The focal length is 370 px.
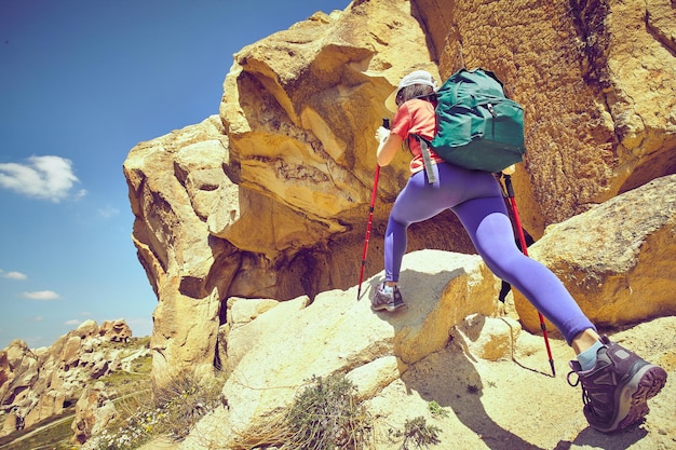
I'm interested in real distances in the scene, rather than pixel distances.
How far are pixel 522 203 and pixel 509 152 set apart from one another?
2.94 meters

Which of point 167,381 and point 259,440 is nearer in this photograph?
point 259,440

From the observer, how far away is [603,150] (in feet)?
12.1

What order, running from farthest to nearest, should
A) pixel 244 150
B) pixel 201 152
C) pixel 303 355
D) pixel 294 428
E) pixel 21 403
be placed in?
1. pixel 21 403
2. pixel 201 152
3. pixel 244 150
4. pixel 303 355
5. pixel 294 428

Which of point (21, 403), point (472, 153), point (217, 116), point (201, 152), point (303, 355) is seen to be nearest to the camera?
point (472, 153)

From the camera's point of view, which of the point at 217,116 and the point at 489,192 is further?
the point at 217,116

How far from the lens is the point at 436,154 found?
90.0 inches

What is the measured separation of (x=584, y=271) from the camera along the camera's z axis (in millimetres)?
3082

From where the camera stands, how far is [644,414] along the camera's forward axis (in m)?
1.74

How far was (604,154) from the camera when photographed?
3.69 meters

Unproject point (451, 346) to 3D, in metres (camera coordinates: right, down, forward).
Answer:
(0.97, 1.03, 3.15)

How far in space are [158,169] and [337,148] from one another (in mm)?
6796

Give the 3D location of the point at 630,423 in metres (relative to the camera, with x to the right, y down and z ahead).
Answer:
(1.36, 0.92, 1.73)

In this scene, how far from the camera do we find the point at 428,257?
3814mm

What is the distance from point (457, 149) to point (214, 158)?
33.7ft

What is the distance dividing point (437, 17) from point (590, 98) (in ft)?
10.8

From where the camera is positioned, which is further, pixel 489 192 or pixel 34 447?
pixel 34 447

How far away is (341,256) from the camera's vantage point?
991 centimetres

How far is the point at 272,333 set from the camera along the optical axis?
167 inches

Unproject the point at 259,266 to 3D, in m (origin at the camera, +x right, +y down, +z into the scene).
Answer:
(-2.26, 1.19, 10.74)

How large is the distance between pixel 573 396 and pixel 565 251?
126cm

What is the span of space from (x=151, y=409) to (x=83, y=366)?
17.9 m

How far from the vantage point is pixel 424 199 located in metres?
2.36
